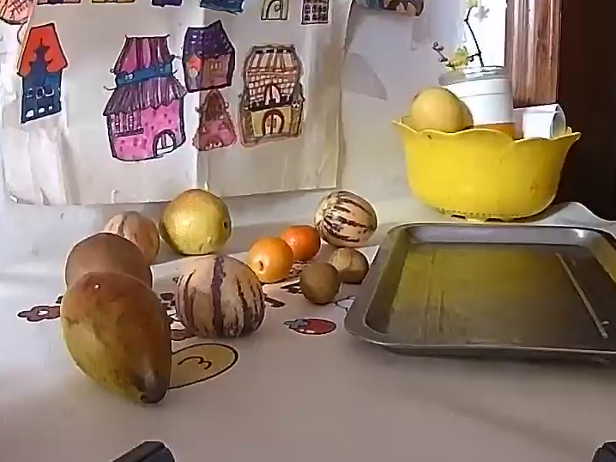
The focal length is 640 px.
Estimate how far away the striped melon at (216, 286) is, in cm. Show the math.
Actual size ≈ 4.5 cm
Edges: (211, 258), (227, 337)
Size in the image = √((227 - 211)² + (337 - 258)²) = 81 px
Distance from the camera = focal length × actual size / size in the image = 640 × 4.5 / 81 = 35.6 cm
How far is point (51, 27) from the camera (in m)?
0.44
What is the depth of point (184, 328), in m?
0.36
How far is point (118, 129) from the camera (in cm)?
51.3
